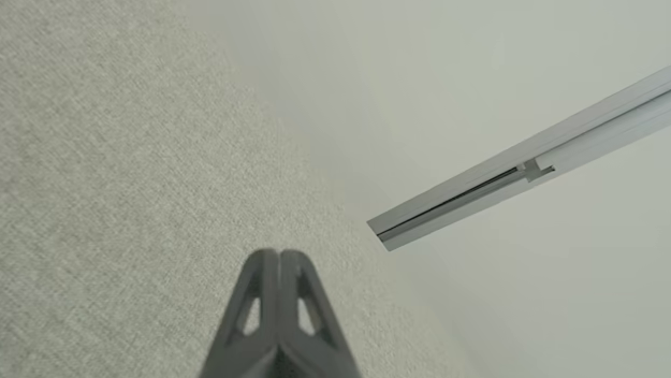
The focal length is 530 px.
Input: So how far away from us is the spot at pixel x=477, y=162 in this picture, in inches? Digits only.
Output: 29.1
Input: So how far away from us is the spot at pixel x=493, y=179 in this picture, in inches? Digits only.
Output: 29.7
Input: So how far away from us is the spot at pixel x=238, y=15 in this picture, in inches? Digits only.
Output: 27.1
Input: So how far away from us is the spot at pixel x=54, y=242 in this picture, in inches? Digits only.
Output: 6.8
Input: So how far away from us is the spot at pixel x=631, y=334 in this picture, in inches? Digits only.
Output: 32.7
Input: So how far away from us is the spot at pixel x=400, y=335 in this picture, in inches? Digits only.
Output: 14.8
